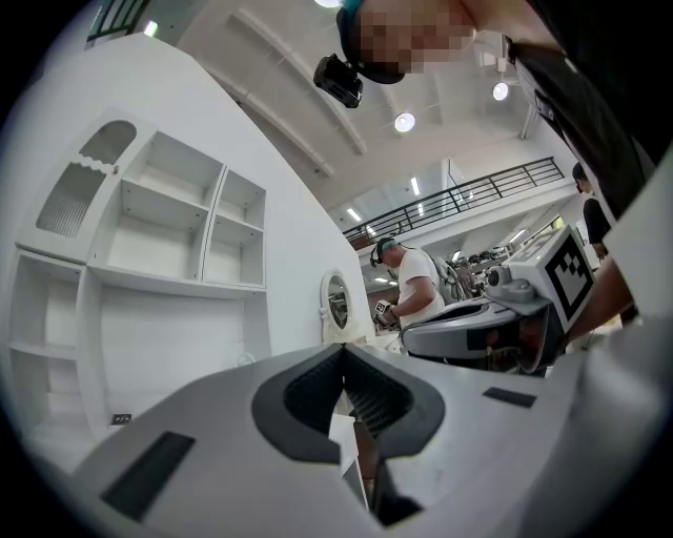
(1) Less than 2.7 m from the camera: is that where point (306,222) is?
Solution: yes
(2) What's the distance between point (237,316) and point (330,240), in m? A rough figure will do.
Solution: approx. 1.5 m
(3) Who is nearer to the camera, point (402,211) or point (237,316)?
Solution: point (237,316)
